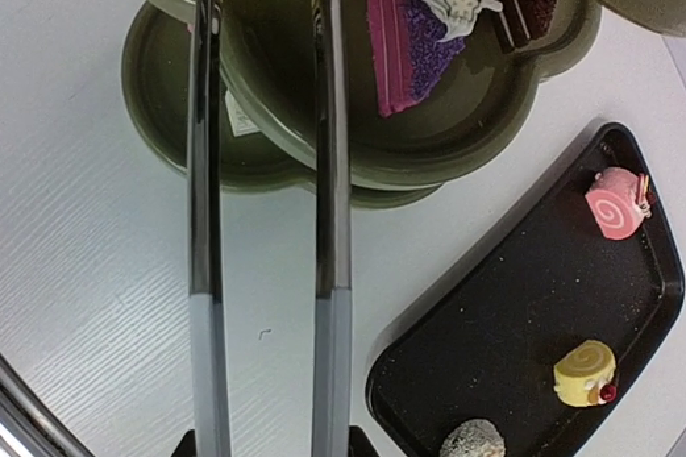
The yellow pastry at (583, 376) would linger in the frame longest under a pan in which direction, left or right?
right
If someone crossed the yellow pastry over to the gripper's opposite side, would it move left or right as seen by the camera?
left
